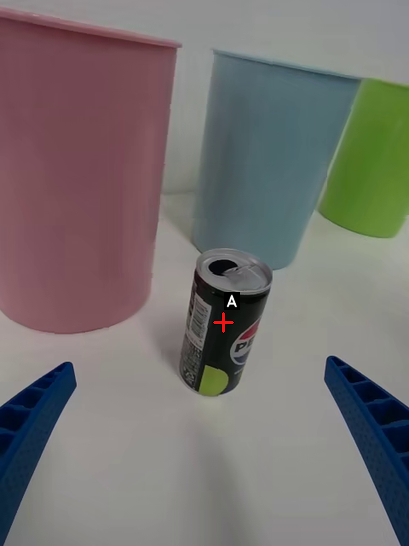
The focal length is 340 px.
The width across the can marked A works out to 4.9 cm.
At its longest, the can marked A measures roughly 11.4 cm.
